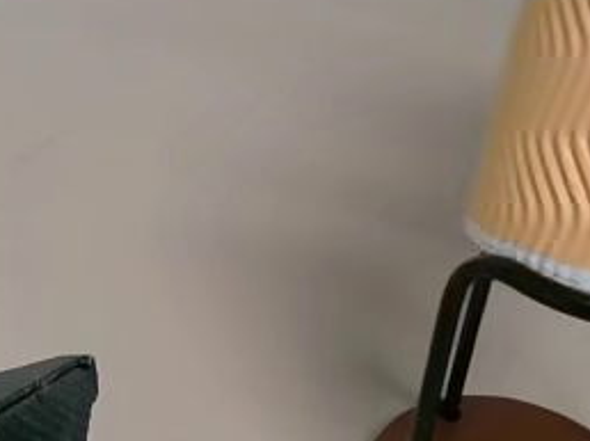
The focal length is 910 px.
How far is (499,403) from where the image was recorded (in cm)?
33.5

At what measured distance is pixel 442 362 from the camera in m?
0.248

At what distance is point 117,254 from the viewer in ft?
1.337

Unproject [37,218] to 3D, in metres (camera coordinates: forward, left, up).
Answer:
(0.429, 0.122, 0.000)

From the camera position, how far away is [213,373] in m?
0.347

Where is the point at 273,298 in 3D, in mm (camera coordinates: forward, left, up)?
(386, 9, -34)

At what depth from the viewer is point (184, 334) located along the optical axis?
0.364 meters

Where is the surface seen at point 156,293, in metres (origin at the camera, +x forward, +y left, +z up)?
(0.384, 0.059, -0.032)

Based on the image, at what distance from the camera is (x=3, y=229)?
42.1 cm

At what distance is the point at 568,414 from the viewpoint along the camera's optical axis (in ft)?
1.121

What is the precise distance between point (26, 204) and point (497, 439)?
25.0 centimetres

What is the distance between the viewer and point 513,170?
0.748 feet

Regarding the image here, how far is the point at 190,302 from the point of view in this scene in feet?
1.249
